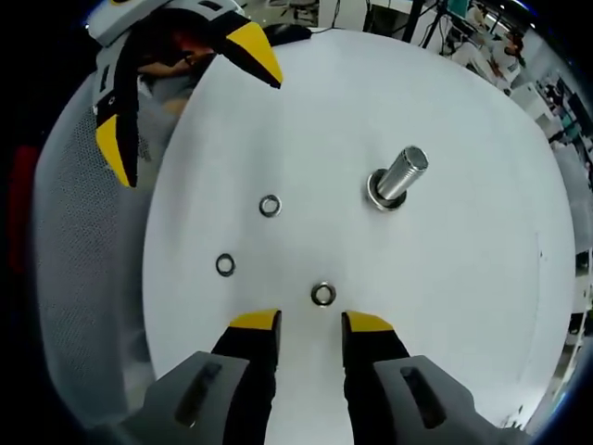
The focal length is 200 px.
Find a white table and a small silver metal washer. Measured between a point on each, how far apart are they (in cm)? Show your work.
White table: at (370, 83), depth ~ 19.7 cm
Small silver metal washer: at (321, 294), depth ~ 14.5 cm
Gap across the image ~ 25.0 cm
Depth gap = 19.7 - 14.5 = 5.2 cm
Straight-line distance = sqrt(gap across the image**2 + depth gap**2) = sqrt(25.0**2 + 5.2**2) = 25.5 cm
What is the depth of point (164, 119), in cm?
19.5
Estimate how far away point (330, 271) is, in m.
0.149
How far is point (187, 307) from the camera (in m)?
0.144
